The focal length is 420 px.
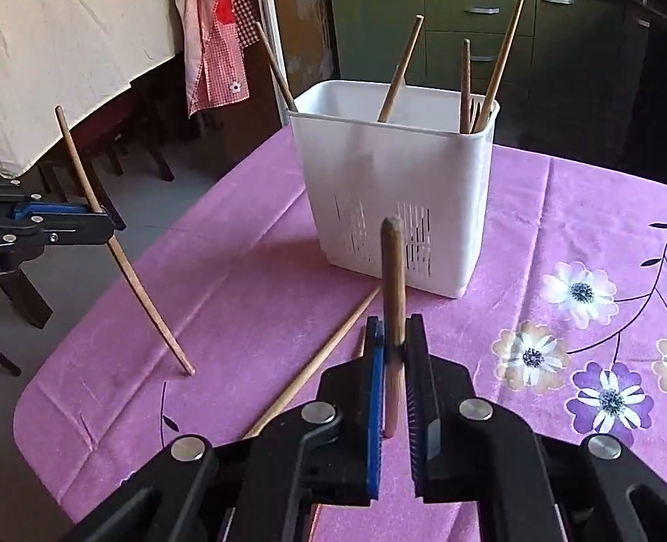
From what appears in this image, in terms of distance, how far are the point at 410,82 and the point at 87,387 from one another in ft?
5.89

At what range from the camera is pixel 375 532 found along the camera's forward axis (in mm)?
224

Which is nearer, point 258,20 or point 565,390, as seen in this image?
point 565,390

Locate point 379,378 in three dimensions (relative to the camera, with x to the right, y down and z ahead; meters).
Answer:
(0.011, 0.026, 0.097)

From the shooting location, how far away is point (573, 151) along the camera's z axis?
1.61 meters

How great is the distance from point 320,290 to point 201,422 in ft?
0.51

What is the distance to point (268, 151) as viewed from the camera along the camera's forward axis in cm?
56.6

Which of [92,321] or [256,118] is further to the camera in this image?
[256,118]

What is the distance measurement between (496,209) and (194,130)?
2.21 meters

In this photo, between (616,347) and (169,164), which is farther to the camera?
(169,164)

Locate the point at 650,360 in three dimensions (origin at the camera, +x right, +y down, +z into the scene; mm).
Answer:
(249, 80, 256)

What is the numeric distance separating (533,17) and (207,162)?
1.70 meters

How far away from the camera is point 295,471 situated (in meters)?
0.07

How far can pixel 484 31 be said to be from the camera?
1.44m

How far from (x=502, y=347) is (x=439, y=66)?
5.494 ft

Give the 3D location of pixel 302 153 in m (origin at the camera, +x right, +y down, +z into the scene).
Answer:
(-0.024, -0.087, 0.301)

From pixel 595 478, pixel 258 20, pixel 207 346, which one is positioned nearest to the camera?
pixel 595 478

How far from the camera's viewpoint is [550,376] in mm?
273

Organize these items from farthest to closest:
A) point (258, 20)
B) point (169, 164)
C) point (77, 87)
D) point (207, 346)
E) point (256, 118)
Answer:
point (169, 164) → point (256, 118) → point (258, 20) → point (77, 87) → point (207, 346)

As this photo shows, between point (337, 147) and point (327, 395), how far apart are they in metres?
0.21

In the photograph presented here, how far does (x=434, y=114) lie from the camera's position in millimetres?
281

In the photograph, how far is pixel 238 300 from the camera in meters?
0.38

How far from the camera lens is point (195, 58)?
1146mm
